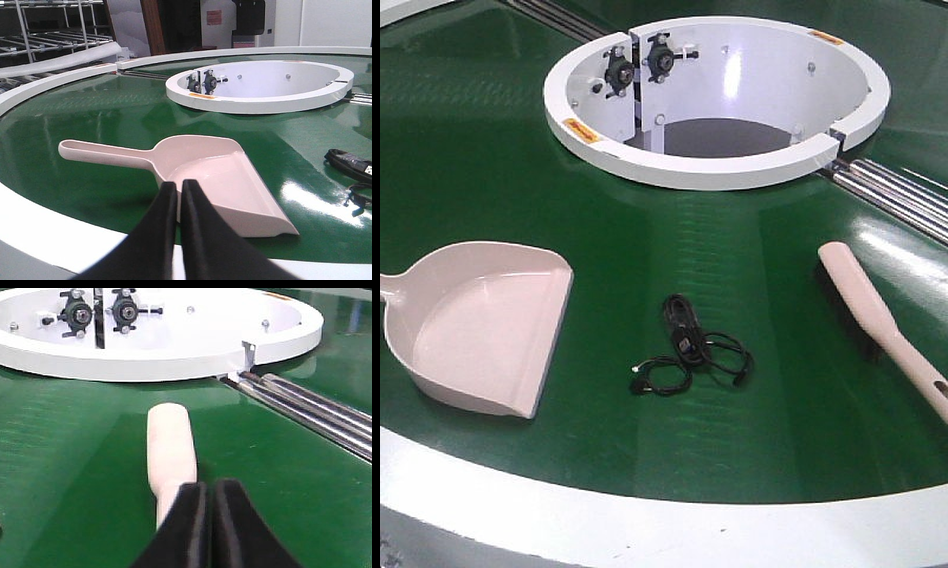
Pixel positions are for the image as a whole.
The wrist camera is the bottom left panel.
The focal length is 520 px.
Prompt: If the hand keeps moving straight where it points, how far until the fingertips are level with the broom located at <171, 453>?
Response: 26.0 centimetres

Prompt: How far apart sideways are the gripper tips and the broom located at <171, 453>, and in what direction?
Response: 2.6 centimetres to the left

